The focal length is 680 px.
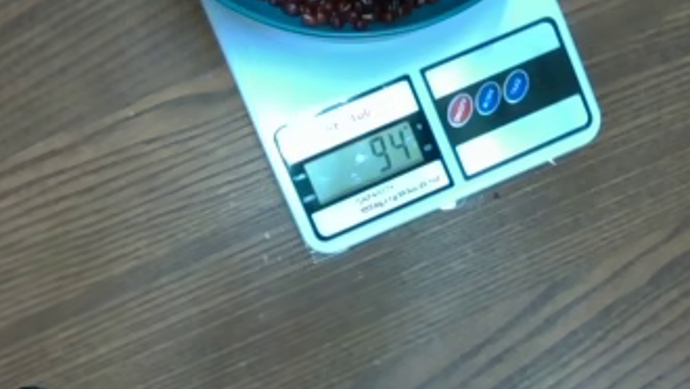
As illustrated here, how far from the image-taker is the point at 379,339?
0.328m

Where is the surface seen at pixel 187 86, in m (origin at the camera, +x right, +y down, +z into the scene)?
(-0.076, -0.052, 0.336)

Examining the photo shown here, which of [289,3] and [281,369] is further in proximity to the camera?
[281,369]

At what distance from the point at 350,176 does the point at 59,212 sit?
0.461ft

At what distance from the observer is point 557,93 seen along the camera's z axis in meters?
0.314

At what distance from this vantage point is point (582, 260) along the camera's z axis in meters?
0.328

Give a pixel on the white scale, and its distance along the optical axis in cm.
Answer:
(435, 132), 31.4 cm

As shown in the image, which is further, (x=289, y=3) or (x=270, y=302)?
(x=270, y=302)

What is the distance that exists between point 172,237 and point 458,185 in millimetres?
139

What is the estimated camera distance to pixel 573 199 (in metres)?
0.330

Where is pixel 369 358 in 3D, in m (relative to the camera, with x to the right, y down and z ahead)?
(0.012, 0.079, 0.328)

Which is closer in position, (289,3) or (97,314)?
(289,3)

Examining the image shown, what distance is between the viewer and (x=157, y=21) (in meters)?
0.337

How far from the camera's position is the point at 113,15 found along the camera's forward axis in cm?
33.8

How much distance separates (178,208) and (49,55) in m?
0.097

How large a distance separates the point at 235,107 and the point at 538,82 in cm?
14.6

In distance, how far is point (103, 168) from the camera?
33.4 cm

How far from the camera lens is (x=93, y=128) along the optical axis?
13.21 inches
